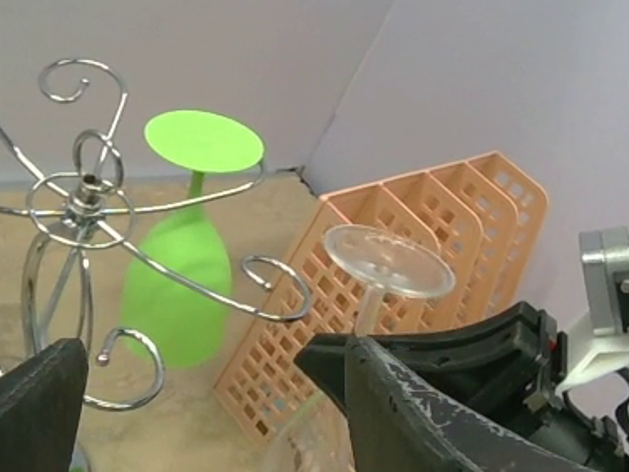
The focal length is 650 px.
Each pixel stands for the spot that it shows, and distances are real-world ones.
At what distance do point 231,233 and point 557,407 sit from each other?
65.0cm

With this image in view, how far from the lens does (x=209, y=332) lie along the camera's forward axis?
455 mm

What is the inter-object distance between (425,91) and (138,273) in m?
0.630

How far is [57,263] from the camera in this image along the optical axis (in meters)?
0.719

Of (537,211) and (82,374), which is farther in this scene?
(537,211)

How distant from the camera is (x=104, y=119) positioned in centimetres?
81.9

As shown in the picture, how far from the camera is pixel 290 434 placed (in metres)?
0.374

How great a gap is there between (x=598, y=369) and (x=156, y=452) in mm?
436

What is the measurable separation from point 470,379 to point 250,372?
36.0 cm

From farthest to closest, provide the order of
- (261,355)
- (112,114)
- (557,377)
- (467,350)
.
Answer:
1. (112,114)
2. (261,355)
3. (467,350)
4. (557,377)

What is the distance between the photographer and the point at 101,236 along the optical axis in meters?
0.791

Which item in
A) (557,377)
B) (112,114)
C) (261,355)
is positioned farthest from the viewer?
(112,114)

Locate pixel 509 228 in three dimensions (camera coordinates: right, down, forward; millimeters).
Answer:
(200, -8, 697)

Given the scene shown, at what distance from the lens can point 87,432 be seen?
0.590 m

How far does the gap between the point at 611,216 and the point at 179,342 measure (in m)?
0.567

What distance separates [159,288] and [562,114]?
0.591 metres

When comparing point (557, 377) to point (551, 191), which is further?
point (551, 191)

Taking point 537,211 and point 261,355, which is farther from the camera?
point 537,211

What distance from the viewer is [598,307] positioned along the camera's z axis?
0.297 metres

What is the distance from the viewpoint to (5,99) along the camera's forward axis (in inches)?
28.21

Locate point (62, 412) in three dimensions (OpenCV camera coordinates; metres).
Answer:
(-0.049, 0.035, 0.123)

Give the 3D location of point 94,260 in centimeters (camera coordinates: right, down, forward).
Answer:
(-25.9, 2.9, 74.5)

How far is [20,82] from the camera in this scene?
71.3cm
